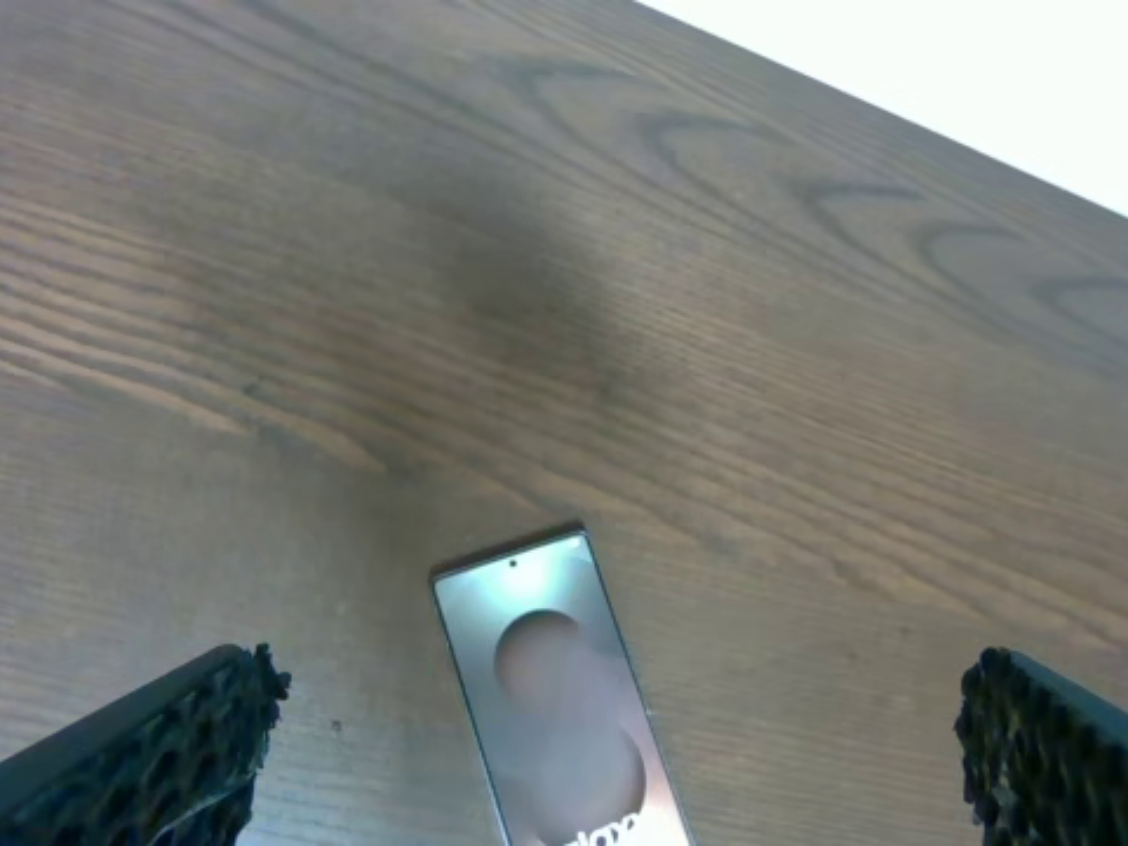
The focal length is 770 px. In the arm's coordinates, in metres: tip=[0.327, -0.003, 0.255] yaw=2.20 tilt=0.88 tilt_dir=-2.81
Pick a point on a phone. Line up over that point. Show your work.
Phone: at (581, 788)
Where the gripper would land: (408, 709)
Error right in the picture ≈ 0.077 m
Error up in the picture ≈ -0.031 m
Picture right, in the arm's axes = (cos(yaw), sin(yaw)) = (cos(2.20), sin(2.20)) = (-0.589, 0.808)
Picture up, in the arm's axes = (-sin(yaw), cos(yaw)) = (-0.808, -0.589)
Move = error right · picture right + error up · picture up = 0.077 · (-0.589, 0.808) + (-0.031) · (-0.808, -0.589) = (-0.020, 0.080) m
Goal = tip + move = (0.327, -0.003) + (-0.020, 0.080) = (0.307, 0.077) m
Length of the move = √((-0.020)² + 0.080²) = 0.082 m
Already lined up (within 0.02 m)? 0.082 ≥ 0.02, so no
